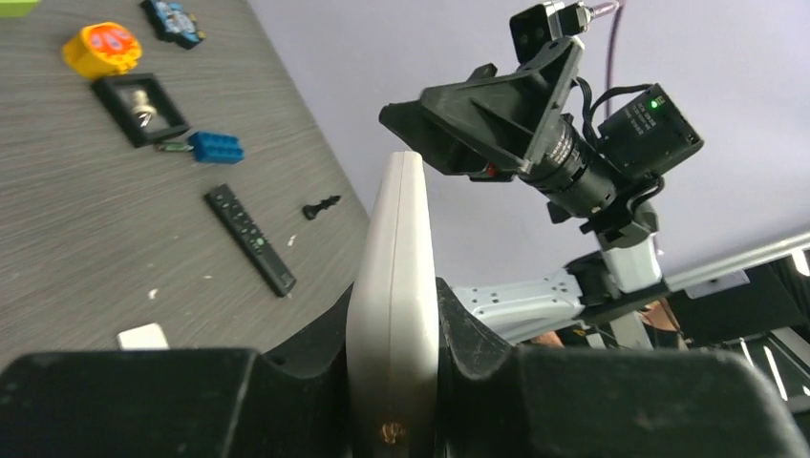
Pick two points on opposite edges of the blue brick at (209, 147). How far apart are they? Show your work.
Actual size ≈ 6.2 cm
Endpoints: (192, 146), (242, 149)
Size in pixels = √((242 - 192)² + (149 - 146)²) = 50 px
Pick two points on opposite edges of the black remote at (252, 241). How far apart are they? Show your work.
Actual size ≈ 15.0 cm
Endpoints: (214, 189), (288, 291)
Size in pixels = √((288 - 214)² + (291 - 189)²) = 126 px
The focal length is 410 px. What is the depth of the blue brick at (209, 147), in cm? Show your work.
Depth = focal length × actual size / size in pixels = 410 × 6.2 / 50 = 50.8 cm
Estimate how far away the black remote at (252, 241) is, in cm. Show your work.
Depth = focal length × actual size / size in pixels = 410 × 15.0 / 126 = 48.8 cm
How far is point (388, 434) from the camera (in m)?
0.08
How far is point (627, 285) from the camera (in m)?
0.55
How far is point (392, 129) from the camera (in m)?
0.31
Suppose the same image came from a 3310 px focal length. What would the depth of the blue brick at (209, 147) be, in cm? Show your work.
Depth = focal length × actual size / size in pixels = 3310 × 6.2 / 50 = 410.4 cm
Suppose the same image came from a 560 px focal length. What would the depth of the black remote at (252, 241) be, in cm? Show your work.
Depth = focal length × actual size / size in pixels = 560 × 15.0 / 126 = 66.7 cm
